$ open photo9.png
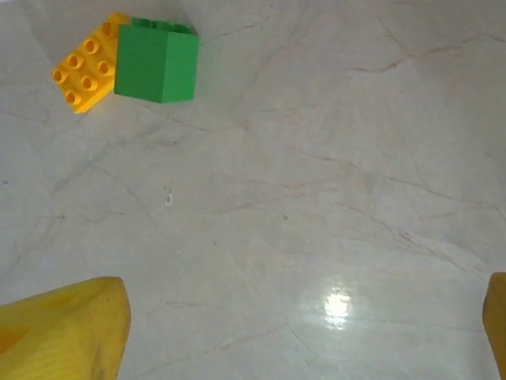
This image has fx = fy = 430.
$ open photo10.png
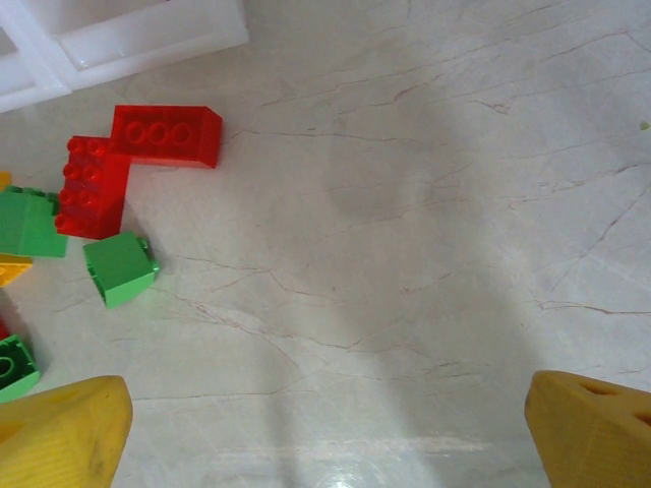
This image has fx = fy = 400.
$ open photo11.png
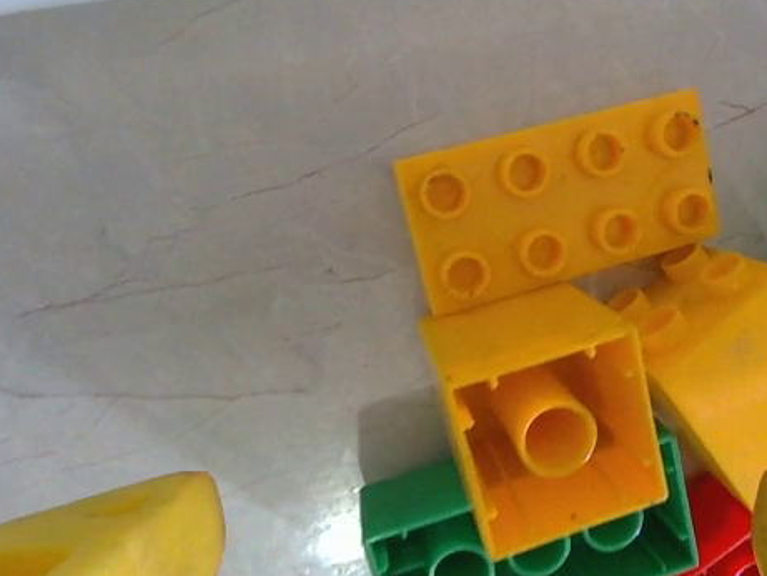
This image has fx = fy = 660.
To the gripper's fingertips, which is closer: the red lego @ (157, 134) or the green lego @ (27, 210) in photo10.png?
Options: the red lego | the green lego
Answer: the red lego
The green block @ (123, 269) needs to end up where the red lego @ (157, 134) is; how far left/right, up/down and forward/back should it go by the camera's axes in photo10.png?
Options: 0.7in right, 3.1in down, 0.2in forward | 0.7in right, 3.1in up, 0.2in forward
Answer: 0.7in right, 3.1in up, 0.2in forward
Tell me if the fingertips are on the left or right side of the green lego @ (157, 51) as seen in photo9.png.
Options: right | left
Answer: right
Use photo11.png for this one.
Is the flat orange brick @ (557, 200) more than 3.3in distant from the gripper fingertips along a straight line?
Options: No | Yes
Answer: No
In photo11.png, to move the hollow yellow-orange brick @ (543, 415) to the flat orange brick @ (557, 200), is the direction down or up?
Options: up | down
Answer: up
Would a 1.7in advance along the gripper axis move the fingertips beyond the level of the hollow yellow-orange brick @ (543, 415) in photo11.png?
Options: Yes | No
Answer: Yes
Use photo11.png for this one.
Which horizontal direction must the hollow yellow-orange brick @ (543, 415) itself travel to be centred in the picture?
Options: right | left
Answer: left
